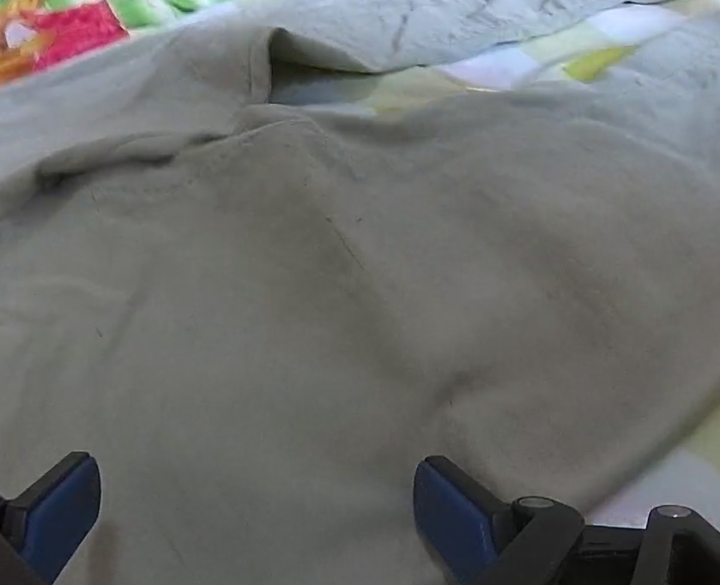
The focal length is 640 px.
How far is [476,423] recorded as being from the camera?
0.164m

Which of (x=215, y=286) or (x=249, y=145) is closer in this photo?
(x=215, y=286)

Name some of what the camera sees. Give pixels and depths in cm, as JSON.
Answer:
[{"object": "pale green pants", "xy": [233, 280], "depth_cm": 20.5}]

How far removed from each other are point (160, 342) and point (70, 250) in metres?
0.070

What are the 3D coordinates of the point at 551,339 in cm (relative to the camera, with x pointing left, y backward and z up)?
(-5.6, -18.1, -1.3)

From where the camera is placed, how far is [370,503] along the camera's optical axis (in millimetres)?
150

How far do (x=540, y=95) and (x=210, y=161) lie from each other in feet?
0.493

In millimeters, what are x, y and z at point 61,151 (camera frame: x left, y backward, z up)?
(129, -255, 64)

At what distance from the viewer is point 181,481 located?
0.521 ft

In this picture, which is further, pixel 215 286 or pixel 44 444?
pixel 215 286

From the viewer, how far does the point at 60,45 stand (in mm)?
461

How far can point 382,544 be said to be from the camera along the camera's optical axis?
5.59 inches

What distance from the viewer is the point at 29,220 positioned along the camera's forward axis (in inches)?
9.68

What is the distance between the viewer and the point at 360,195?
226 mm

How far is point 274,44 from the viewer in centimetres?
30.2

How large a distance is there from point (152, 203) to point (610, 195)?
0.584 ft

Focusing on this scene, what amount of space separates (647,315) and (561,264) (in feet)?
0.107

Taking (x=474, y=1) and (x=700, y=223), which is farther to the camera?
(x=474, y=1)
